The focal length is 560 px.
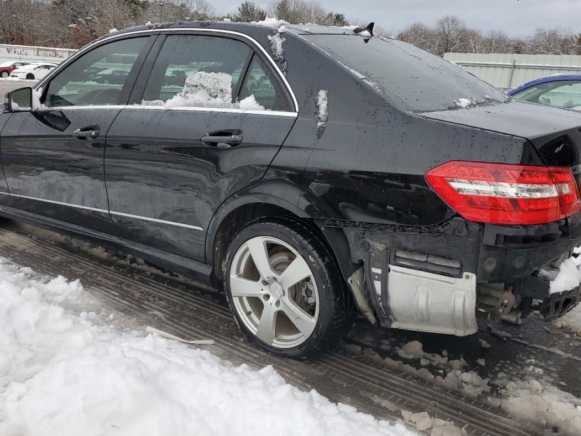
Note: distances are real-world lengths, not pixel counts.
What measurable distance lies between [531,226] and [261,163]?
1.31 meters

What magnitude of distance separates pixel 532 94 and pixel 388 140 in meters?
6.55

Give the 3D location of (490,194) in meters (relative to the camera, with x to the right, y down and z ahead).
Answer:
(0.80, -0.09, 2.26)

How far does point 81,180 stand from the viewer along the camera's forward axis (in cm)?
385

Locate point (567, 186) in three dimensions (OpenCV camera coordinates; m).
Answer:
(1.17, -0.13, 2.38)

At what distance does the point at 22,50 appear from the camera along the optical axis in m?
50.1

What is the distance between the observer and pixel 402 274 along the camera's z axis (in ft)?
8.21

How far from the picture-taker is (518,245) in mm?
2303

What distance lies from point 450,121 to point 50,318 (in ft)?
7.91

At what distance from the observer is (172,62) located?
3440 millimetres

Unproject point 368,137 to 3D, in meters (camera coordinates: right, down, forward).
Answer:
(0.36, -0.37, 2.56)

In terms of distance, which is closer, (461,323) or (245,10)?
(461,323)

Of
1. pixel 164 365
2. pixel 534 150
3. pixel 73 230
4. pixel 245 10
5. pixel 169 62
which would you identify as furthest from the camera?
pixel 245 10

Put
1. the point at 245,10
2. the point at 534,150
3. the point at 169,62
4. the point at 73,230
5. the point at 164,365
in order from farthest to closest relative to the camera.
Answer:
the point at 245,10, the point at 73,230, the point at 169,62, the point at 164,365, the point at 534,150

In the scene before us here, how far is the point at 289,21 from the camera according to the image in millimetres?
3465

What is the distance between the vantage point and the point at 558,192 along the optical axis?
7.66ft

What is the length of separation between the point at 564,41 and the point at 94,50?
249 ft

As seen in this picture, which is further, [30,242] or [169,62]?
[30,242]

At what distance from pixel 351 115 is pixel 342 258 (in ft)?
2.24

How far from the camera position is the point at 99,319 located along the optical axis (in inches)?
131

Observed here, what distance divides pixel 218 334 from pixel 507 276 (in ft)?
5.55

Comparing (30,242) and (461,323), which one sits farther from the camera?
(30,242)

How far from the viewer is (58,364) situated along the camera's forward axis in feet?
8.65
